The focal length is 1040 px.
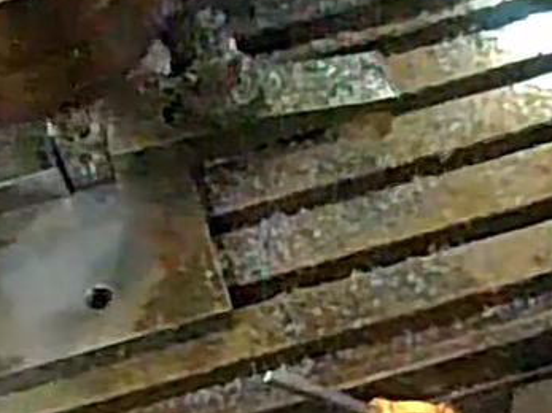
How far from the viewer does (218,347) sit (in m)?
0.539

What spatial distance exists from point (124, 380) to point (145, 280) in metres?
0.053

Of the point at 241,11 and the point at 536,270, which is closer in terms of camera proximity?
the point at 536,270

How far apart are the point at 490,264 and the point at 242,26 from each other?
0.731ft

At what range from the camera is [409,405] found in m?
0.520

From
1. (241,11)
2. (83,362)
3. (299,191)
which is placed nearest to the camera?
(83,362)

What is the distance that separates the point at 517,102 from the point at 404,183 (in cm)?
9.0

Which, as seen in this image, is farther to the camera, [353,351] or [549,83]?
[549,83]

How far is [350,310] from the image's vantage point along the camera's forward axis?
54.6 cm

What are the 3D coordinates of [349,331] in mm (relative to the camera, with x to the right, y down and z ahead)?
(38, 65, 541)

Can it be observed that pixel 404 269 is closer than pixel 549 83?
Yes

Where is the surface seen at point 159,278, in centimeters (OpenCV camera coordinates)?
(-6.1, 3.8, 54.6)

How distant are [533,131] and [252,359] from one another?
0.715 feet

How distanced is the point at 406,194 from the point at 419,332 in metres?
0.083

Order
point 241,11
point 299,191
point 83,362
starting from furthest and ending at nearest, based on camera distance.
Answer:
1. point 241,11
2. point 299,191
3. point 83,362

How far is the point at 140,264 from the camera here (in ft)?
1.819

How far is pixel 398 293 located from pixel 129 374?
14.6 centimetres

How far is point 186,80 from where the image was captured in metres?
0.577

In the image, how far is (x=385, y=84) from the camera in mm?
587

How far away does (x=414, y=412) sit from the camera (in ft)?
1.705

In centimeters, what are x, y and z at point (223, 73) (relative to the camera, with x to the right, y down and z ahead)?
(-2.9, -7.2, 57.1)

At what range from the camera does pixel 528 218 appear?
57.0 centimetres

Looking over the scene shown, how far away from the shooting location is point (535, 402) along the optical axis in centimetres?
129.6
